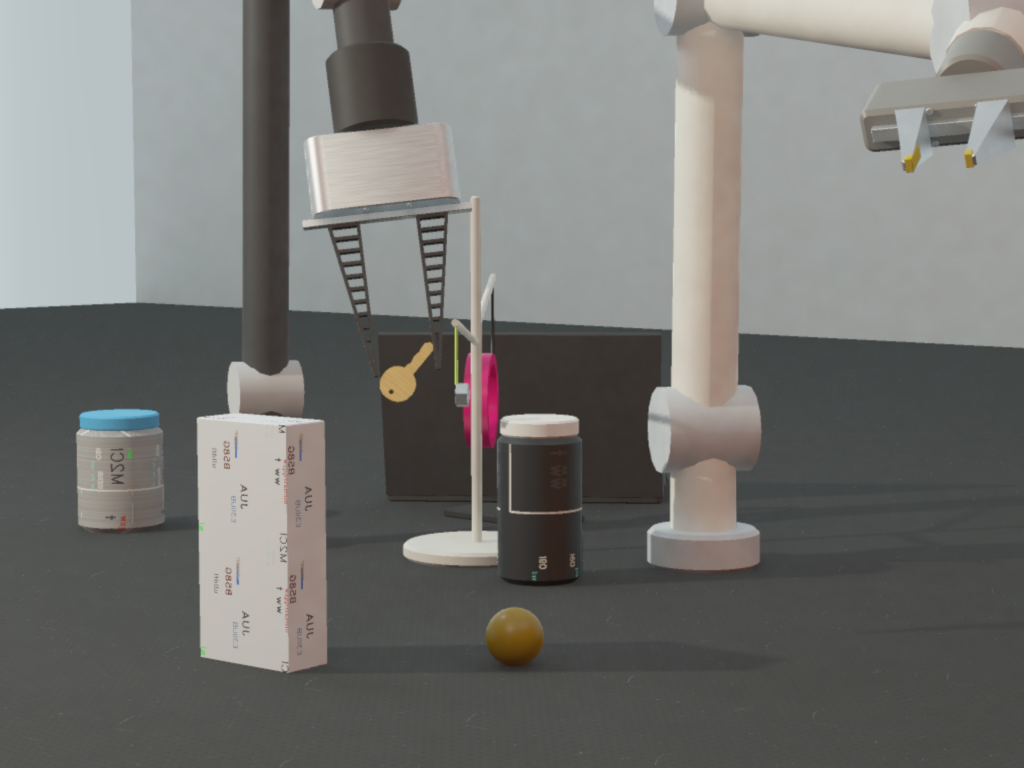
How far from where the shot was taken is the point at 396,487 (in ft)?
8.15

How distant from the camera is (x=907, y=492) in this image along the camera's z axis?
2552 millimetres

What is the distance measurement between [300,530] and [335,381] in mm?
2517

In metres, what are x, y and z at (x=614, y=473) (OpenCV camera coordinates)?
(0.114, 0.099, 2.454)

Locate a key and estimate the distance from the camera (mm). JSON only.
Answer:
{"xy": [403, 377], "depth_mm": 1692}

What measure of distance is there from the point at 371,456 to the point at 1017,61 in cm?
147.2

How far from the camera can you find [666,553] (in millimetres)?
2020

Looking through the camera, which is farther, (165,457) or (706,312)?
(165,457)

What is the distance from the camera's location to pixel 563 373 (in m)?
2.42

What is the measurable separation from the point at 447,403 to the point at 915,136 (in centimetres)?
101.0

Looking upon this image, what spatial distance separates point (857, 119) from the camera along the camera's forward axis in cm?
521.0

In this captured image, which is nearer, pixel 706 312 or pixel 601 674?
pixel 601 674

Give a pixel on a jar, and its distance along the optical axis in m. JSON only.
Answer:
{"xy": [120, 471], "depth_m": 2.250}

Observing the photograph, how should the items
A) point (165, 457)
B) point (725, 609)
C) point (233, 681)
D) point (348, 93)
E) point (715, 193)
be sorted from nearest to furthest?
point (233, 681), point (348, 93), point (725, 609), point (715, 193), point (165, 457)

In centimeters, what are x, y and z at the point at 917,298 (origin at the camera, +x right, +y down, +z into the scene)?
(94.2, -19.9, 512.6)

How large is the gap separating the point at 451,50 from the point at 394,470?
3.79m

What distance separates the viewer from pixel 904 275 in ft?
16.89

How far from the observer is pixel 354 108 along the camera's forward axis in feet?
5.60

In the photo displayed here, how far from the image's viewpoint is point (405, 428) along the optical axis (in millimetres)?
2459
